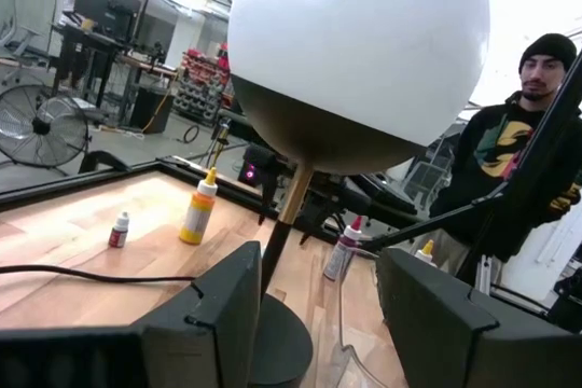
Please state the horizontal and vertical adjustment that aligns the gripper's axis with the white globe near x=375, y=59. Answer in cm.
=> Right by 4.8 cm, up by 6.2 cm.
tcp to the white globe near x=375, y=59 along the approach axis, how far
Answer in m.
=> Approximately 0.163 m.
